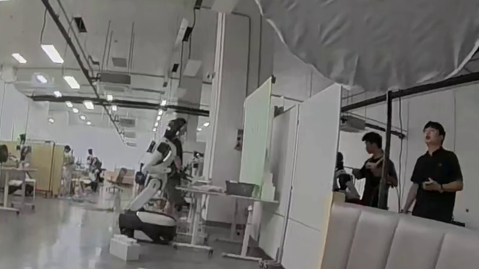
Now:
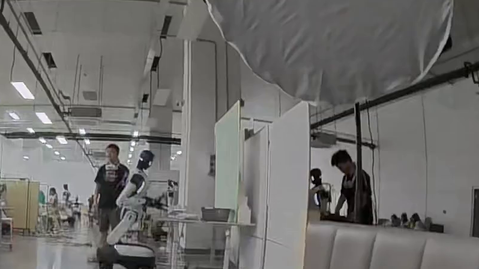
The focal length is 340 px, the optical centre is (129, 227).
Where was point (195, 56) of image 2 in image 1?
[228, 29]
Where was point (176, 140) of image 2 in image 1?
[204, 112]
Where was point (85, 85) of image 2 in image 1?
[115, 51]
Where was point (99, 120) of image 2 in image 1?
[127, 87]
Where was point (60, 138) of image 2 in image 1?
[88, 103]
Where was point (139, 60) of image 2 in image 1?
[171, 30]
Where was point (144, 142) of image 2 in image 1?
[171, 111]
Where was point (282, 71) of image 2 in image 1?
[318, 52]
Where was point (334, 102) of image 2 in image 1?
[367, 88]
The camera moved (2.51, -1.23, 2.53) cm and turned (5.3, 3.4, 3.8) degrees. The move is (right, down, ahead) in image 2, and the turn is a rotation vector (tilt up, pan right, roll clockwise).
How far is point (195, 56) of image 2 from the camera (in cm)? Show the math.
Same point in image 1: (228, 29)
Lens distortion: too large to triangulate
Estimated depth ≈ 581.4 cm
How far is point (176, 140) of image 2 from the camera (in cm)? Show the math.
Same point in image 1: (204, 112)
Lens distortion: too large to triangulate
Estimated depth ≈ 696.3 cm
